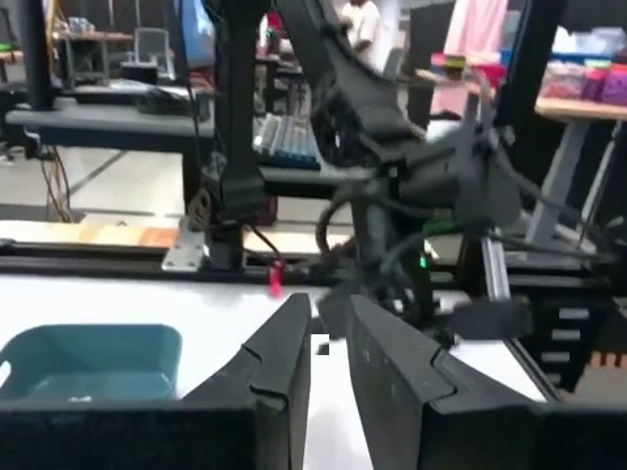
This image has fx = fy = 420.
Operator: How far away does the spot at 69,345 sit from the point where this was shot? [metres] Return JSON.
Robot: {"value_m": 0.39}
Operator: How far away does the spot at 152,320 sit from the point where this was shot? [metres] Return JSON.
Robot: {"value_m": 0.50}
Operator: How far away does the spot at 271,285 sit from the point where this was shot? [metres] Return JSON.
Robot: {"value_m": 0.58}
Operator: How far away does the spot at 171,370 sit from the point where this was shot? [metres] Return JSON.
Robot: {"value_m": 0.39}
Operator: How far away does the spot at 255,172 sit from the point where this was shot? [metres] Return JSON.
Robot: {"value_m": 0.54}
